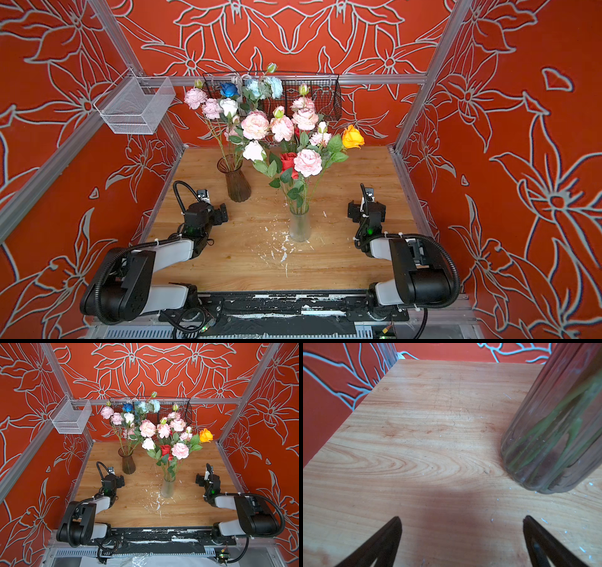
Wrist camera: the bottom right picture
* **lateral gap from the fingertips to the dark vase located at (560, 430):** Right 8 cm
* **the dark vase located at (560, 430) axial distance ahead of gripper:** 4 cm
